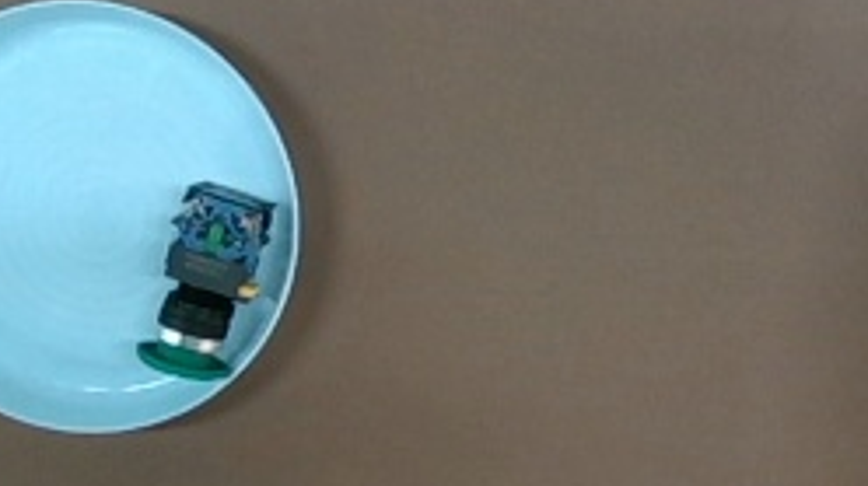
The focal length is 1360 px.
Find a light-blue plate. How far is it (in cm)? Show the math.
Location: (36, 159)
Edges: (84, 1), (84, 431)
Size in the image = 431 - 1 = 430 px
True size ~ 18.4 cm
Depth = focal length * true size / size in the image = 1360 * 18.4 / 430 = 58.2 cm
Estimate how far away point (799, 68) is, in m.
0.57
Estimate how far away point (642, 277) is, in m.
0.58
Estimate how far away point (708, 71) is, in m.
0.57
